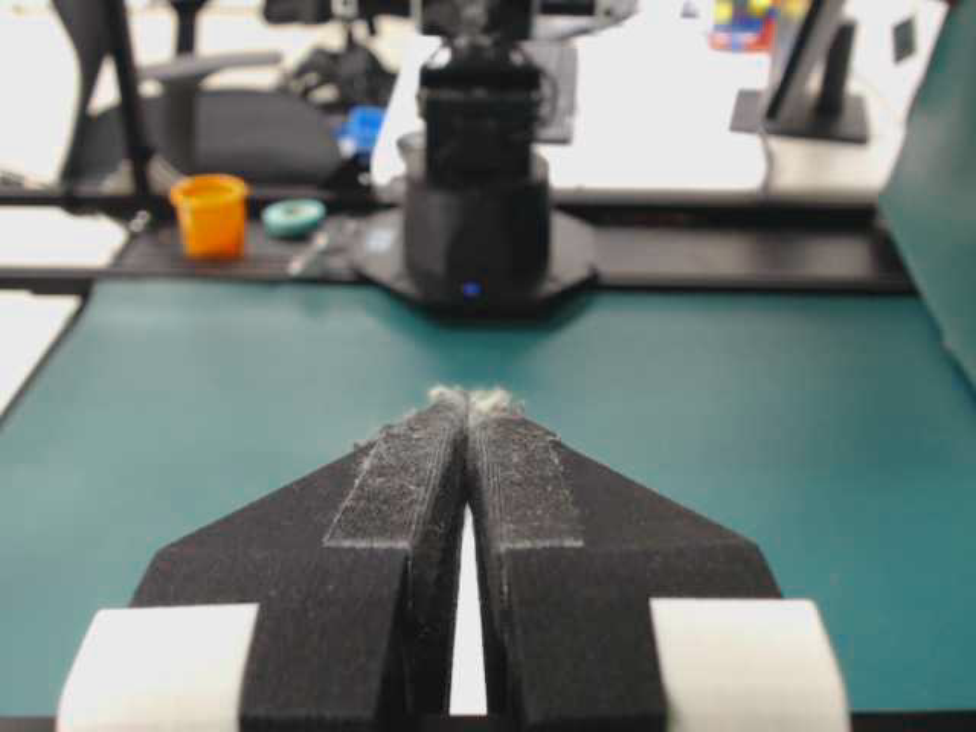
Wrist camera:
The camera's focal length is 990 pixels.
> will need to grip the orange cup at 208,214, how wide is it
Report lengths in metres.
0.061 m
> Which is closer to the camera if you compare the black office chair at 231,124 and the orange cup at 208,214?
the orange cup
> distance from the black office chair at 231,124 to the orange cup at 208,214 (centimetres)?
116.5 cm
